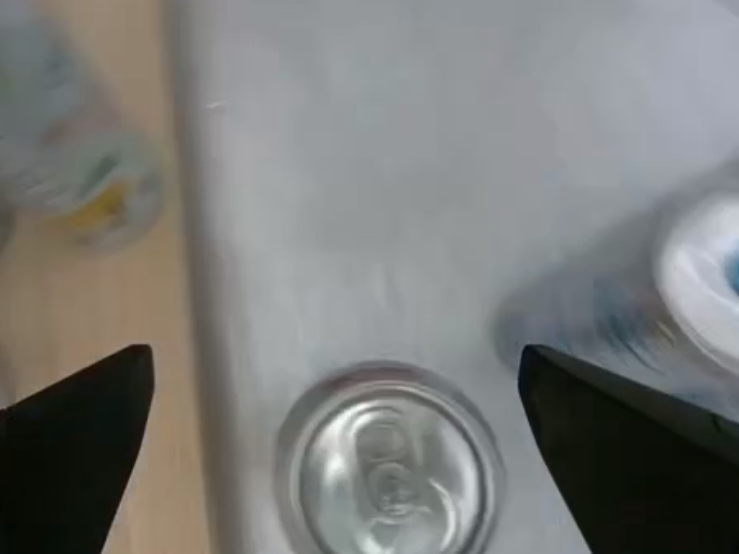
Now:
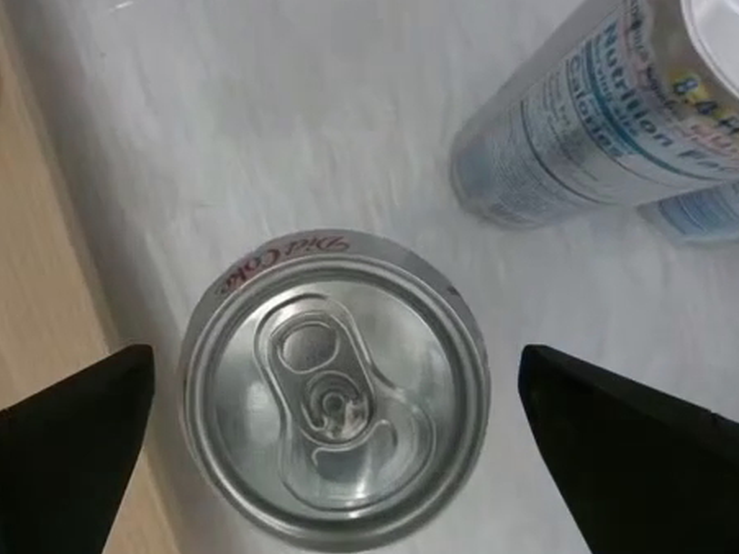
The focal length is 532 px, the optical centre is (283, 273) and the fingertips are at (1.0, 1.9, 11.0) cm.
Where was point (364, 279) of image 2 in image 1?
[427, 404]
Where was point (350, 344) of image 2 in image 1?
[411, 448]
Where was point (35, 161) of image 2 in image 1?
[176, 262]
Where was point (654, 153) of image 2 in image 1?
[640, 354]
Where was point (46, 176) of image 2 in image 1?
[182, 272]
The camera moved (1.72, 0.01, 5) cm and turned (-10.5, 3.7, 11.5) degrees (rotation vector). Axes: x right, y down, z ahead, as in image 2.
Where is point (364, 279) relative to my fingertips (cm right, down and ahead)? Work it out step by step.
In image 1: (427, 404)
Lens distortion: small
Corrected for the turn = (427, 404) rotated by (10.5, -3.7, -11.5) degrees = (401, 277)
Disparity in x = 401 − 364 = 37 px
Pixels from centre = 401 − 283 = 118 px
Depth = (focal length × move right − pixels from centre × move ahead) / disparity = (532 × 1.72 − 118 × 5) / 37 = (915.04 − 590) / 37 = 325.04 / 37 = 8.8 cm
Right of the camera = (x − centre x) × depth / focal length = (364 − 283) × 8.8 / 532 = 1.3 cm
Down from the camera = (y − centre y) × depth / focal length = (279 − 273) × 8.8 / 532 = 0.1 cm
From the fingertips = (right, down, depth) − fingertips = (1.3, 0.1, 8.8) − (1.0, 1.9, 11.0) = (0.3, -1.8, -2.2) cm
Is that point where the fingertips would close? no
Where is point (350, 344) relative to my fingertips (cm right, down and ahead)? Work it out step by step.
In image 1: (411, 448)
Lens distortion: small
Corrected for the turn = (411, 448) rotated by (10.5, -3.7, -11.5) degrees = (392, 320)
Disparity in x = 392 − 350 = 42 px
Pixels from centre = 392 − 283 = 109 px
Depth = (focal length × move right − pixels from centre × move ahead) / disparity = (532 × 1.72 − 109 × 5) / 42 = (915.04 − 545) / 42 = 370.04 / 42 = 8.8 cm
Right of the camera = (x − centre x) × depth / focal length = (350 − 283) × 8.8 / 532 = 1.1 cm
Down from the camera = (y − centre y) × depth / focal length = (344 − 273) × 8.8 / 532 = 1.2 cm
From the fingertips = (right, down, depth) − fingertips = (1.1, 1.2, 8.8) − (1.0, 1.9, 11.0) = (0.1, -0.7, -2.2) cm
Is that point where the fingertips would close? maybe
